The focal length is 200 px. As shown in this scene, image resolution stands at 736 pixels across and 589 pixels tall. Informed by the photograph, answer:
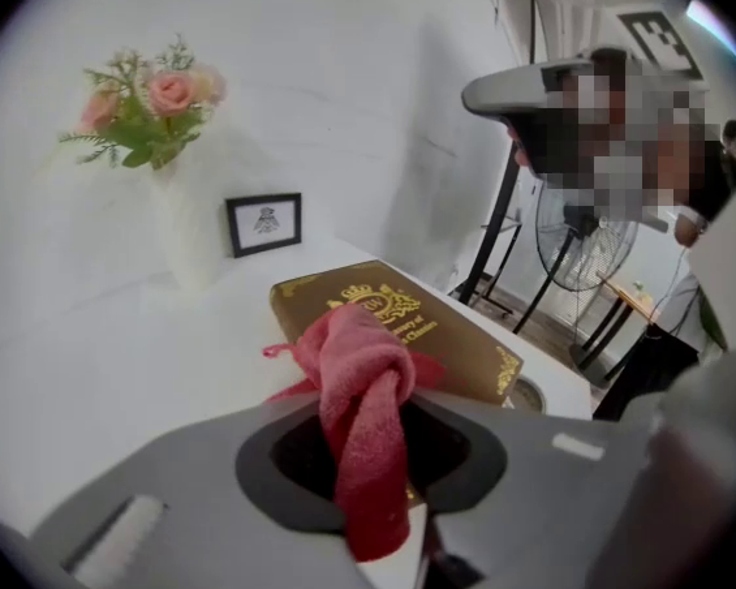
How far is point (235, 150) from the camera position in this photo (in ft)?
0.782

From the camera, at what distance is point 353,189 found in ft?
1.510

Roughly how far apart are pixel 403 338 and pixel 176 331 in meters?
0.256

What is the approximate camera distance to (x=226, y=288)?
25.1 cm

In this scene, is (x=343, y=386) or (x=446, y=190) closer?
(x=343, y=386)

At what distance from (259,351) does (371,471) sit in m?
0.162

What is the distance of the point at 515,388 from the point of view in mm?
184

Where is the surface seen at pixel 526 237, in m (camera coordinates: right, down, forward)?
(1.672, -0.589, 1.716)

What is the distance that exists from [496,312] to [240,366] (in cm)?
198.7

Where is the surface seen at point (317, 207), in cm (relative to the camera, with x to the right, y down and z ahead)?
(-11.4, -19.8, 41.6)

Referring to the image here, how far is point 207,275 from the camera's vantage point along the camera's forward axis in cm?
23.8

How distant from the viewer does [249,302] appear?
0.238 meters

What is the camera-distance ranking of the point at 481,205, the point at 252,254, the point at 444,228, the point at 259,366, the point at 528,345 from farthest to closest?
1. the point at 481,205
2. the point at 444,228
3. the point at 252,254
4. the point at 528,345
5. the point at 259,366

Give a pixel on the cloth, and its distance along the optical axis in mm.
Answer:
(365,411), 79 mm

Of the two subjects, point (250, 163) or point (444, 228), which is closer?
point (250, 163)

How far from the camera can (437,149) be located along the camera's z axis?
0.610 meters

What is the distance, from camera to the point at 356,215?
0.512 meters

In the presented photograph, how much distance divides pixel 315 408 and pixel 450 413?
6.1 centimetres
